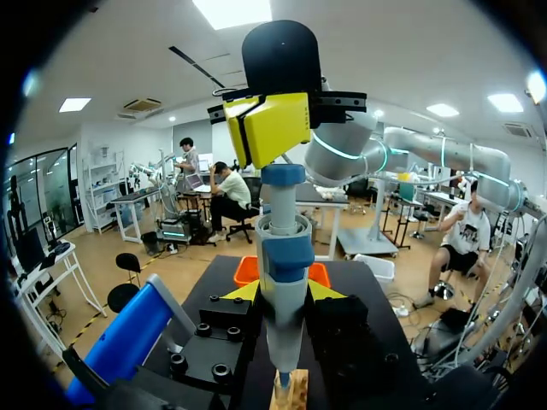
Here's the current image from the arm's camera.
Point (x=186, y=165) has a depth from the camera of 2.66 m.
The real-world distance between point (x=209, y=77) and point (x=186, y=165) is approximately 1.55 m.
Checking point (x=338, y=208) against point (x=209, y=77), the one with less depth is point (x=338, y=208).
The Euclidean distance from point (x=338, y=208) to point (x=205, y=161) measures 4.76 m.
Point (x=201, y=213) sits 2.96 m from the camera.
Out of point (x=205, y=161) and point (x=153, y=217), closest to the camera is point (x=153, y=217).
